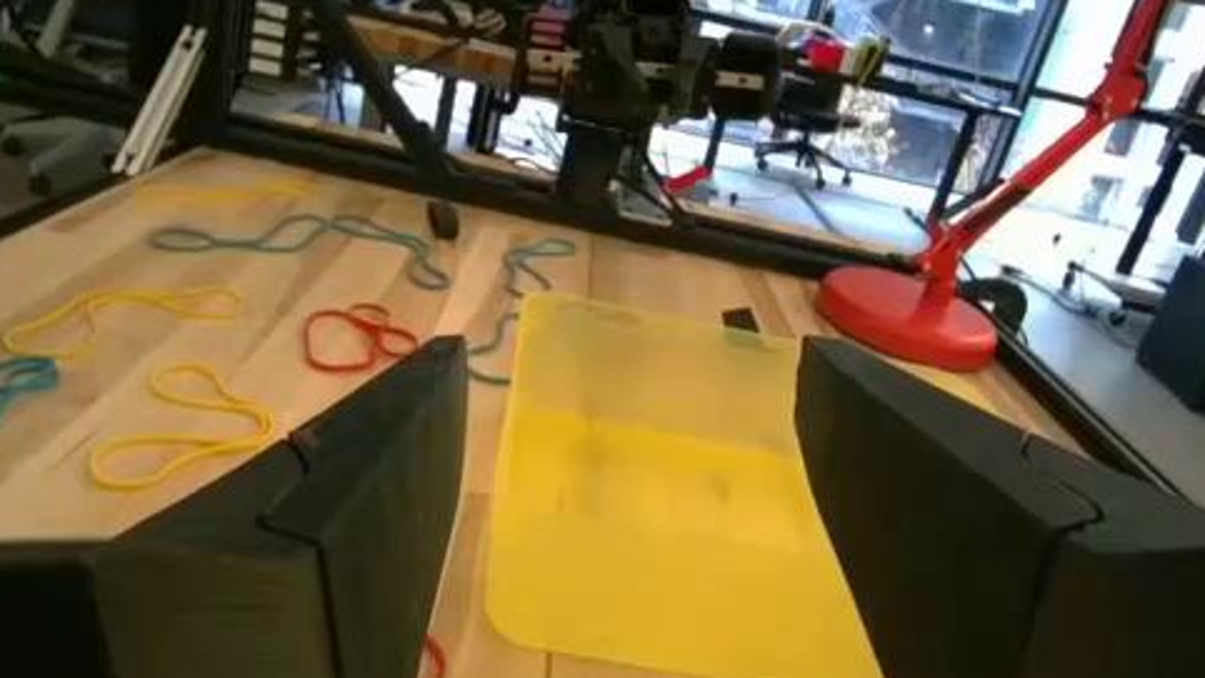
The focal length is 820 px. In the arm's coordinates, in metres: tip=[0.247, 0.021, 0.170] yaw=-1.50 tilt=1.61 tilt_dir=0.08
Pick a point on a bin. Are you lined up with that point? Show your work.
Bin: pixel (666, 474)
Where the gripper would land if lowered vertically: below the picture
Error right in the picture ~ 0.071 m
Error up in the picture ~ 0.268 m
Picture right, in the arm's axes = (cos(yaw), sin(yaw)) = (cos(-1.50), sin(-1.50)) = (0.071, -0.997)
Picture up, in the arm's axes = (-sin(yaw), cos(yaw)) = (0.997, 0.071)
Move = error right * picture right + error up * picture up = 0.071 * (0.071, -0.997) + 0.268 * (0.997, 0.071) = (0.272, -0.052) m
New position = tip + move = (0.247, 0.021) + (0.272, -0.052) = (0.519, -0.031) m
Length of the move = sqrt(0.272**2 + (-0.052)**2) = 0.277 m
Lined up (within 0.02 m)? 0.277 >= 0.02, so no
